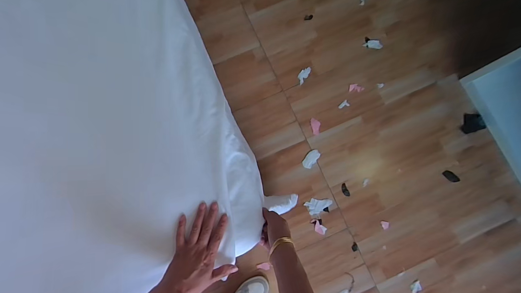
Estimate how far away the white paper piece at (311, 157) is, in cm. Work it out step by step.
Endpoints: (317, 149), (305, 168)
Real span ≈ 9.2 cm
Apparent span = sqrt((317 - 305)^2 + (168 - 149)^2) = 22 px
Focal length ≈ 240 px
Depth = focal length * real span / apparent span = 240 * 9.2 / 22 = 100.4 cm
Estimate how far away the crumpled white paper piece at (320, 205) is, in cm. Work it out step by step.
Endpoints: (308, 210), (331, 200)
Real span ≈ 10.6 cm
Apparent span = sqrt((331 - 308)^2 + (210 - 200)^2) = 25 px
Depth = focal length * real span / apparent span = 240 * 10.6 / 25 = 101.8 cm
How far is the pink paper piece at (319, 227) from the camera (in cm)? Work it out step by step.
Endpoints: (314, 219), (324, 234)
Real span ≈ 7.5 cm
Apparent span = sqrt((324 - 314)^2 + (234 - 219)^2) = 18 px
Depth = focal length * real span / apparent span = 240 * 7.5 / 18 = 100.0 cm
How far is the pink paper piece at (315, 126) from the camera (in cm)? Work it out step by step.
Endpoints: (312, 117), (317, 134)
Real span ≈ 7.6 cm
Apparent span = sqrt((317 - 312)^2 + (134 - 117)^2) = 18 px
Depth = focal length * real span / apparent span = 240 * 7.6 / 18 = 101.3 cm
